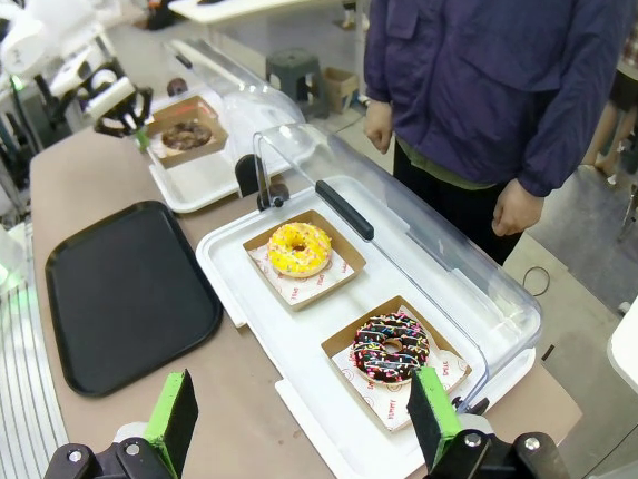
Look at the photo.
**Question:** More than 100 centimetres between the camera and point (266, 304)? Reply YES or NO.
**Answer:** NO

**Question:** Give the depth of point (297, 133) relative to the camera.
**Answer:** Approximately 57.8 centimetres.

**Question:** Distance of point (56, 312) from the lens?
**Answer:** Approximately 56.3 centimetres.

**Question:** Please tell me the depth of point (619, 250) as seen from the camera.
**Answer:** Estimated at 165.3 centimetres.

